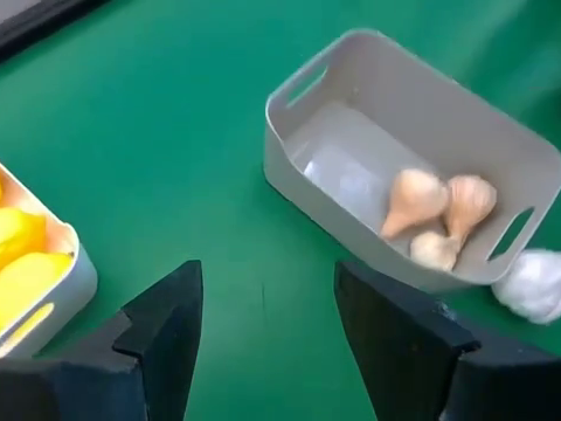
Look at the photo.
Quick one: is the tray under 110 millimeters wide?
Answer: No
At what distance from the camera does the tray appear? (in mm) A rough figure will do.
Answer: Approx. 362 millimeters
